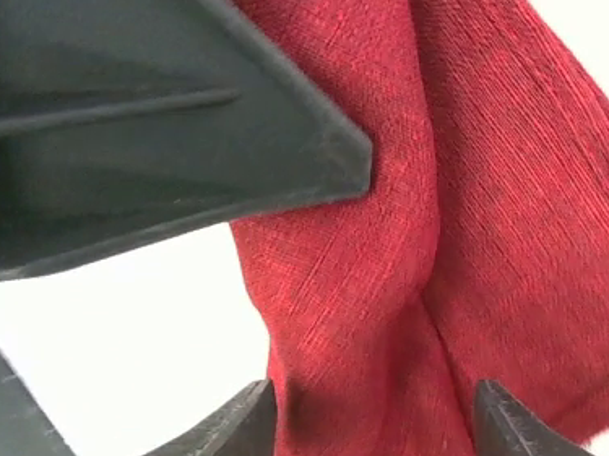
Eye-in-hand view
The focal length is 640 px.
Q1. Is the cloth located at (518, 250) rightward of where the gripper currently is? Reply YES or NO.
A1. YES

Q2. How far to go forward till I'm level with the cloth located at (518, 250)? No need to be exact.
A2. 3 centimetres along the approach axis.

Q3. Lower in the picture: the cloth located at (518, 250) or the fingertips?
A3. In the picture, the fingertips appear lower than the cloth located at (518, 250).

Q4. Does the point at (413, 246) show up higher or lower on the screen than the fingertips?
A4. In the shot, the point at (413, 246) appears higher than the fingertips.

